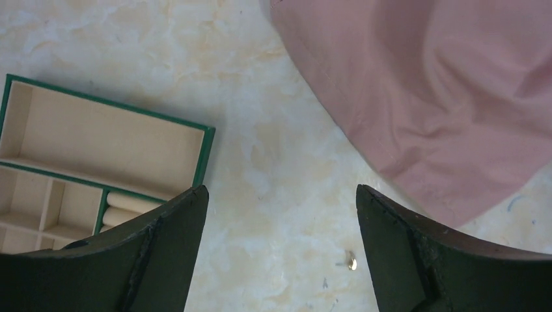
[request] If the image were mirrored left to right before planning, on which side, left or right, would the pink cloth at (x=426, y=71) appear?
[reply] left
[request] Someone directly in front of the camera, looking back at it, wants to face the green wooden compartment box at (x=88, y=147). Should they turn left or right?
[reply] right
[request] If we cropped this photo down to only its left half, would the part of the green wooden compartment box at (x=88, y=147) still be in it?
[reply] yes
